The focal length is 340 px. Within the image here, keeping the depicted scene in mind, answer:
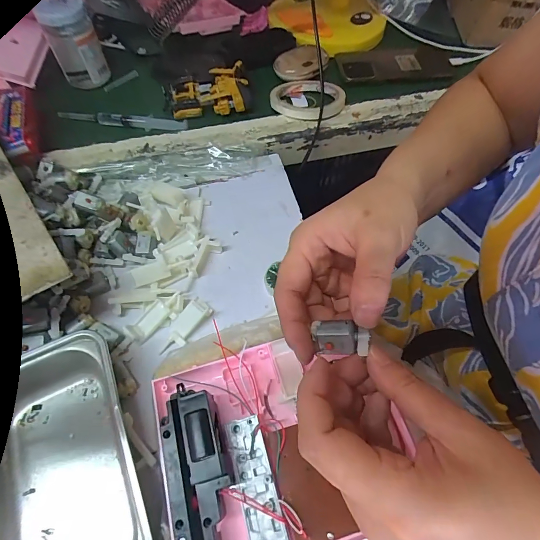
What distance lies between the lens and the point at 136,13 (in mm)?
570

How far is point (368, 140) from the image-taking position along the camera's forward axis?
46.1 cm

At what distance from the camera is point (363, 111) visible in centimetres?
44.9

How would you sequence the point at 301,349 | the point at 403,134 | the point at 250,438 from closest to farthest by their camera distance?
the point at 301,349
the point at 250,438
the point at 403,134

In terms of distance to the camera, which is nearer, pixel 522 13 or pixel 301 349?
pixel 301 349

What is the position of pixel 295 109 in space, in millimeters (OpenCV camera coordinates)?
(32, -204, 434)

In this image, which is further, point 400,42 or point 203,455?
point 400,42

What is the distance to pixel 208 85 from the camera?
1.499 feet

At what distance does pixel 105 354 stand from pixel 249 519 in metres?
0.15

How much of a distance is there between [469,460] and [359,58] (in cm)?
56.0

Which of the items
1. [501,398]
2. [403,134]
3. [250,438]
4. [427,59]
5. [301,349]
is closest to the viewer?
[301,349]

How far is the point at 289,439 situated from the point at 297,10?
0.64 meters

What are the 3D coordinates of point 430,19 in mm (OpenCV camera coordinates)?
(296, -462, 631)

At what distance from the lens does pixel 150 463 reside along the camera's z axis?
24.6 centimetres

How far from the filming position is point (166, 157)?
405 mm

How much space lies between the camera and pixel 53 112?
450 millimetres

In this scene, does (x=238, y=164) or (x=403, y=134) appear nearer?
(x=238, y=164)

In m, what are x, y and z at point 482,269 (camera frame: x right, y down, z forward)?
(0.141, 0.000, 0.227)

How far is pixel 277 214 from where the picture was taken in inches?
15.01

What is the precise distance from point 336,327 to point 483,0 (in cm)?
61.8

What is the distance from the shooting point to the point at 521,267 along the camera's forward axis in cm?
19.1

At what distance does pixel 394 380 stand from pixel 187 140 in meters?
0.36

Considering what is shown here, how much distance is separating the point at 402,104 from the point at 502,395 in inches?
14.67
